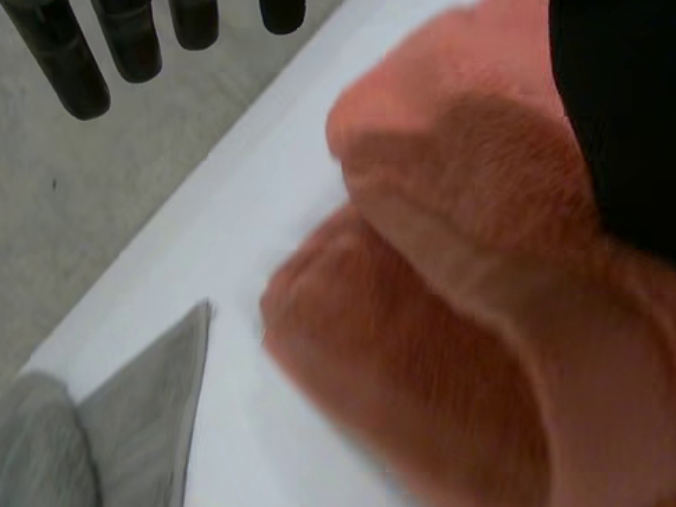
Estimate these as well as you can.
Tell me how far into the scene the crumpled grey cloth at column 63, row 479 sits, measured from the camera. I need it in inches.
9.4 in
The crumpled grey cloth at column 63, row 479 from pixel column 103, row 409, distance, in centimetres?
5.2 cm
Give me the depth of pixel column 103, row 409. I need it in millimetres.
288 mm
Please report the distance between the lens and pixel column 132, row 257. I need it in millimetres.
530 mm
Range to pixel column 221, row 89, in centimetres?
60.6 cm
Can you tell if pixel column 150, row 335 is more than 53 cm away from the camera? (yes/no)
No
